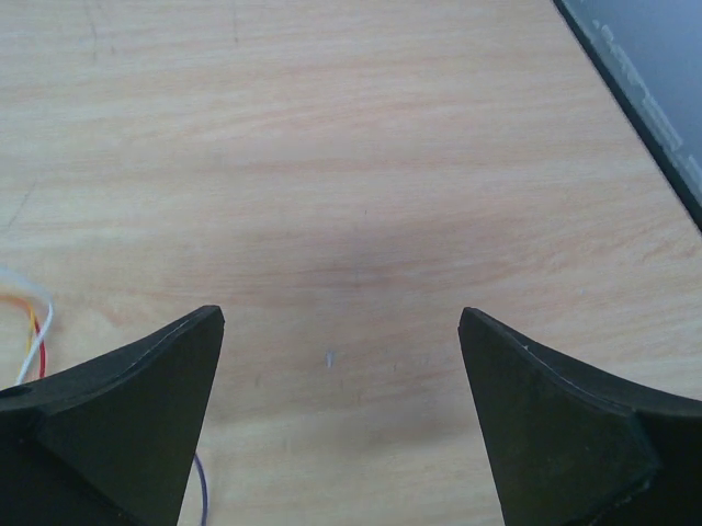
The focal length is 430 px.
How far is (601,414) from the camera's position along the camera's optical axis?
0.068 meters

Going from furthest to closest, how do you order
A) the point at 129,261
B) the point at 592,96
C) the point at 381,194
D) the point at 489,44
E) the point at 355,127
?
1. the point at 489,44
2. the point at 592,96
3. the point at 355,127
4. the point at 381,194
5. the point at 129,261

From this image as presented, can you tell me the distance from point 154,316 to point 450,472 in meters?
0.162

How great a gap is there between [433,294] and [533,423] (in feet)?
0.466

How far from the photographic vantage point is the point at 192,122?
285mm

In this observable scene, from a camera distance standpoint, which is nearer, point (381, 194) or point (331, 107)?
point (381, 194)

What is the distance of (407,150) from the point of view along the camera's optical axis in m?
0.282

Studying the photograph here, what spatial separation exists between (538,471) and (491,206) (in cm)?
19.7

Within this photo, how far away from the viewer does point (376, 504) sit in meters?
0.184

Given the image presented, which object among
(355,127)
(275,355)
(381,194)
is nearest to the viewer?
(275,355)

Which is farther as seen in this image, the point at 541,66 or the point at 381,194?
the point at 541,66

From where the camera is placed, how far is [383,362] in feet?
0.702

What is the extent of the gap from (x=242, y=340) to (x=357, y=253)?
0.254ft

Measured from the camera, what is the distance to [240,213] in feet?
0.827

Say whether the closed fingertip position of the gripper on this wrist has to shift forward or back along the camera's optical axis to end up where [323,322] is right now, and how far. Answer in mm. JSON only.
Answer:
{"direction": "forward", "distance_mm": 73}

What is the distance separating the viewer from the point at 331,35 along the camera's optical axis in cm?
33.6

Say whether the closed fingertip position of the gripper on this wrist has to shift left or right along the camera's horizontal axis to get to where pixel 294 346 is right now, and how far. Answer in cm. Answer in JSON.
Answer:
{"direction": "left", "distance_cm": 2.4}

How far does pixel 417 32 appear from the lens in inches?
13.56

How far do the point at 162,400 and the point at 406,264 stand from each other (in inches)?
6.39

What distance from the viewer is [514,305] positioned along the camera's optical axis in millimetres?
233

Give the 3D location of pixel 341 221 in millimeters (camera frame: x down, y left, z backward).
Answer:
(-26, 7, -253)

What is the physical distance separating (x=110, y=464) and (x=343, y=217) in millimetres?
191

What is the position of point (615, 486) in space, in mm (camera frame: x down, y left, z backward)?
(34, -40, -65)

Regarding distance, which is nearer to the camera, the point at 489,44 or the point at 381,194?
the point at 381,194

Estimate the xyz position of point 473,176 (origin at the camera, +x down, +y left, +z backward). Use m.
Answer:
(-0.057, -0.076, -0.274)

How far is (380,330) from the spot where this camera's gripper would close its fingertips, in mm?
77

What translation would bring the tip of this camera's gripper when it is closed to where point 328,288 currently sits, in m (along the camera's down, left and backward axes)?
(-0.006, 0.008, -0.083)
